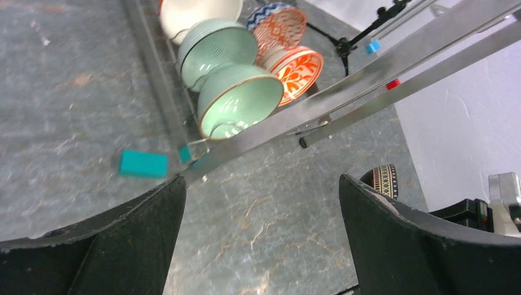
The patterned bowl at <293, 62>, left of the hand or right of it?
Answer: right
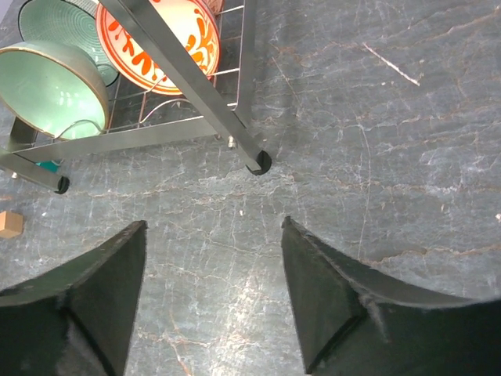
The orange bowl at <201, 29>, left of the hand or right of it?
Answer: left
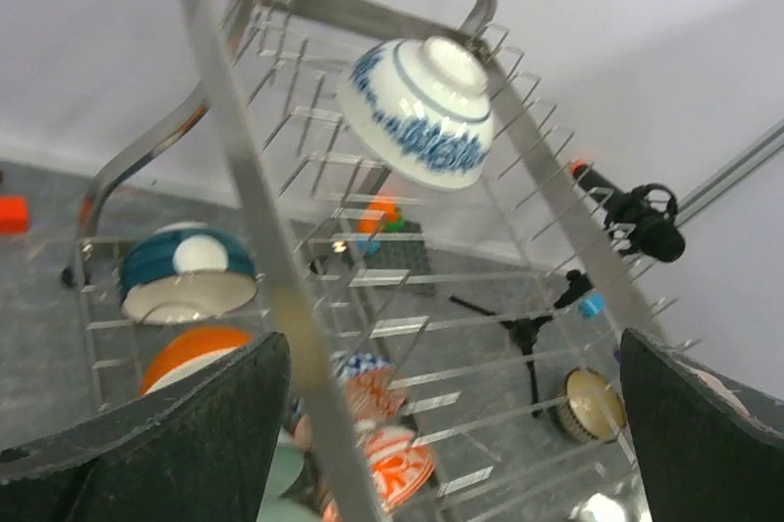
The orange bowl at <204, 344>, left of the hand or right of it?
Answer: left
